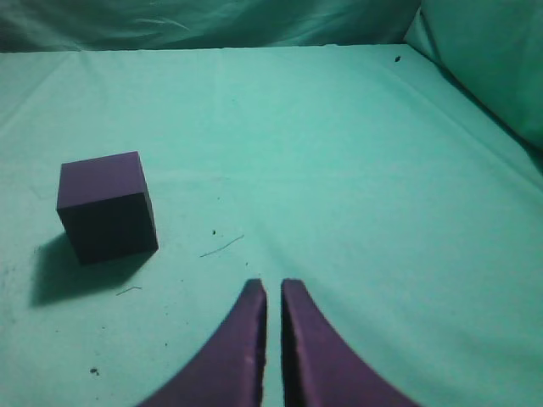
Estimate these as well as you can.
Hey, which is nearer the camera, the spot at x=371, y=387 or the cube block at pixel x=106, y=206?

spot at x=371, y=387

Find the distance between the spot at x=64, y=272 and the camera. [cm] Leave out the unit.

29.1

which of the spot at x=194, y=25 and the spot at x=235, y=259 does the camera see from farther away

spot at x=194, y=25

Seen from the camera, which is farther off, the spot at x=357, y=227 or the spot at x=421, y=79?

spot at x=421, y=79

Give me the direct distance from the cube block at pixel x=106, y=206 to the spot at x=64, y=272. [cm] Leave out the unit.

5.8

Range to the spot at x=389, y=147? [cm] Leave out the unit.

41.6

